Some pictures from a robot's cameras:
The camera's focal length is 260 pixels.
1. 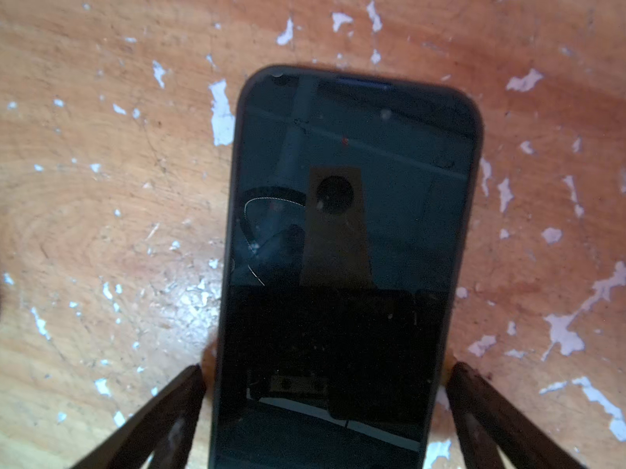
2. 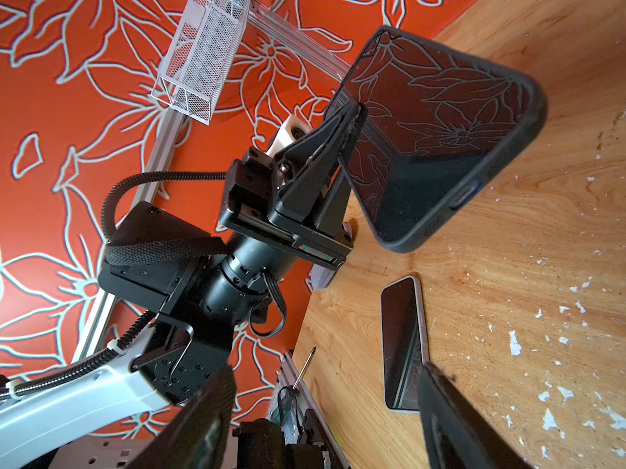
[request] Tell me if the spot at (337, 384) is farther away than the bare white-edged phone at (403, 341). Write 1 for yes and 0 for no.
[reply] 1
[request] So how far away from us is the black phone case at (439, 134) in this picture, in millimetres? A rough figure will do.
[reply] 103mm
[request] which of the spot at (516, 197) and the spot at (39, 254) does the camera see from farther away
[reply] the spot at (39, 254)
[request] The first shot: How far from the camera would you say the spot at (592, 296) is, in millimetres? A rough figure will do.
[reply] 90mm
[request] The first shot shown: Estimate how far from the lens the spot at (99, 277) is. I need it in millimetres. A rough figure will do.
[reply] 101mm
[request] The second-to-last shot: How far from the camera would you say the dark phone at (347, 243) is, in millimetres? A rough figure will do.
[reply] 88mm
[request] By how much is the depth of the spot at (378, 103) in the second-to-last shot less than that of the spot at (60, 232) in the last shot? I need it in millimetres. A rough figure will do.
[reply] 471mm
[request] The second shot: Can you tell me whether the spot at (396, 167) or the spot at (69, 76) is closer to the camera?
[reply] the spot at (396, 167)
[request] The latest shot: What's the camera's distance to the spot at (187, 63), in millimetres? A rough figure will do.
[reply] 493mm
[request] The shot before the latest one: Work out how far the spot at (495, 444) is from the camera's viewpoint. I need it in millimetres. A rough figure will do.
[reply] 76mm
